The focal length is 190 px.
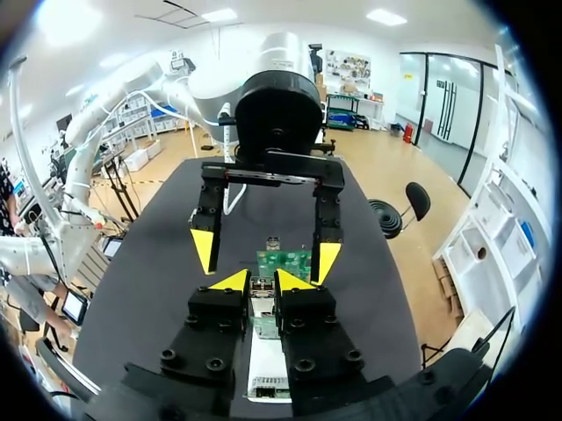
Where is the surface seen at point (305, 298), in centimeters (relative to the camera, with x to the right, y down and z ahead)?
(1.6, 4.4, 7.8)

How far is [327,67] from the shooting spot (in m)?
3.062

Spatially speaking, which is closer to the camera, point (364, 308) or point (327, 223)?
point (327, 223)

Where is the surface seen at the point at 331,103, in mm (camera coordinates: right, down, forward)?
(1341, -2222, 3477)

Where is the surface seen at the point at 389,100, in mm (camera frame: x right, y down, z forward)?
(2871, -2531, 3257)

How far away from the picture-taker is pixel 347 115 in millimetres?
3287

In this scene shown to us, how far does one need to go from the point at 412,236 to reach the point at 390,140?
2696 millimetres

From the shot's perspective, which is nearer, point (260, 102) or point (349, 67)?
point (260, 102)

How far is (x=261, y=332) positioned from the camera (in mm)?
190

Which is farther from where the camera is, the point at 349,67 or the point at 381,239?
the point at 349,67

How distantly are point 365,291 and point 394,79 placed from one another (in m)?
4.933

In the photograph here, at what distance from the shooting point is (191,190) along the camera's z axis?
55.2 cm

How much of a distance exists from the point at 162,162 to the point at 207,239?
3.020 m

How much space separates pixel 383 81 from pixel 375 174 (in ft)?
9.813

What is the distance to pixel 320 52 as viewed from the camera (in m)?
2.841

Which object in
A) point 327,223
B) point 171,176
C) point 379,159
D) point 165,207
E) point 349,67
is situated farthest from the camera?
point 349,67

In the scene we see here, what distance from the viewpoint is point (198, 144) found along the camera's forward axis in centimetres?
297.9

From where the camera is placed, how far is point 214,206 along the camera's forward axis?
0.512 feet

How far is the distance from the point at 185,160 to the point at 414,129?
455.4 cm

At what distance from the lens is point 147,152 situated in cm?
263.4

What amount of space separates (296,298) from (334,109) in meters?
4.221

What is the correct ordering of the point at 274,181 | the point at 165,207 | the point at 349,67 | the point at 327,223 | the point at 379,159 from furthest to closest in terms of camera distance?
1. the point at 349,67
2. the point at 379,159
3. the point at 165,207
4. the point at 274,181
5. the point at 327,223

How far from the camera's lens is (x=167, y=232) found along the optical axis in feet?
1.367
